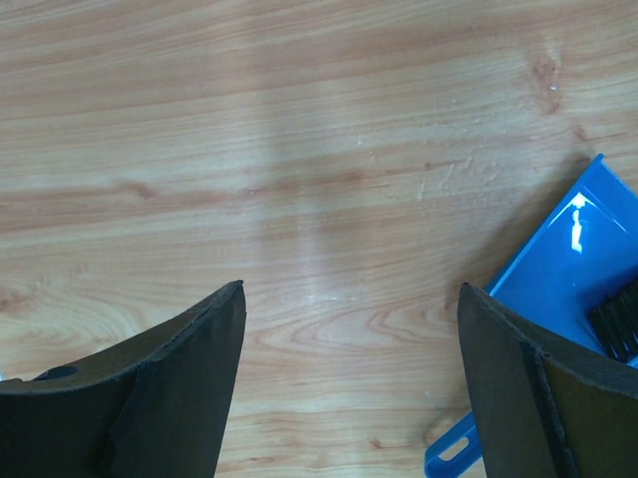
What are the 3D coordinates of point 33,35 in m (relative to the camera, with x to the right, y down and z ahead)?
(-0.137, -0.098, 0.219)

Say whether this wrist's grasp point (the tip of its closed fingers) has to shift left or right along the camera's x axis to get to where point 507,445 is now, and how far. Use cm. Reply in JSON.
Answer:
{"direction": "right", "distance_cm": 3.3}

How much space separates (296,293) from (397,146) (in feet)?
0.312

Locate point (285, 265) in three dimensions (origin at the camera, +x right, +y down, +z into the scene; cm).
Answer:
(-1.8, 1.4, 23.5)

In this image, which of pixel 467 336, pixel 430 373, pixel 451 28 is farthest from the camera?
pixel 430 373

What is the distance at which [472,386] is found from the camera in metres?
0.125

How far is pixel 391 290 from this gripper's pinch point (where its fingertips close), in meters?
0.089

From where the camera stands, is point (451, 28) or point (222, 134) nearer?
point (451, 28)

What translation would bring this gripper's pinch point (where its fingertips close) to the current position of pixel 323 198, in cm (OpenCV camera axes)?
(-0.9, -4.0, 7.5)

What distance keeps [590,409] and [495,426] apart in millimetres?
47

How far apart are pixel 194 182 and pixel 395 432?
184 millimetres

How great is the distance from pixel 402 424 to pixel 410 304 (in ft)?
0.255

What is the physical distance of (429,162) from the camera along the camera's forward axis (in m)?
0.214

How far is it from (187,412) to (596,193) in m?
0.208

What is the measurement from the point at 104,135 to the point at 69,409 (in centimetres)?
20.0

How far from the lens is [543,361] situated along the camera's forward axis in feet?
0.261

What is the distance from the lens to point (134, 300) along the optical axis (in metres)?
0.249

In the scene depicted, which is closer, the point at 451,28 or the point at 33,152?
the point at 451,28

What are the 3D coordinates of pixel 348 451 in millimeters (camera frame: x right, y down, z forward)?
(18, 130, 260)

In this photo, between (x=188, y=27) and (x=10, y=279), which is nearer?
(x=188, y=27)

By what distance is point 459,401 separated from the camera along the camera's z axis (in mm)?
245

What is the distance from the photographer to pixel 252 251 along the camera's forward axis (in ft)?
0.772

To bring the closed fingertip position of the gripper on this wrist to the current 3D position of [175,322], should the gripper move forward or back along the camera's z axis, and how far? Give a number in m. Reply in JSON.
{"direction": "back", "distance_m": 0.041}

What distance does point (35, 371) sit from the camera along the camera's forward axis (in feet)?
0.878

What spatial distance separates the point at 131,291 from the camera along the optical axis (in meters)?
0.248

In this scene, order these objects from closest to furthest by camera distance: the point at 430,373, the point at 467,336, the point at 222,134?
the point at 467,336 < the point at 222,134 < the point at 430,373

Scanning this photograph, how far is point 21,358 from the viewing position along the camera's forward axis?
0.266 metres
